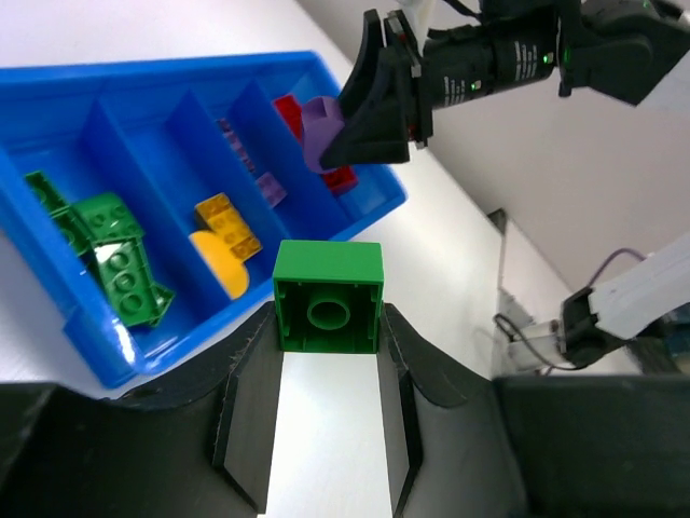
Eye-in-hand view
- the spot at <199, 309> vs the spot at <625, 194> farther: the spot at <625, 194>
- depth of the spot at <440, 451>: 5.3 cm
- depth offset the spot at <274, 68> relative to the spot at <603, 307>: -10.8 cm
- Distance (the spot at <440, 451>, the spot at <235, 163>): 35.5 cm
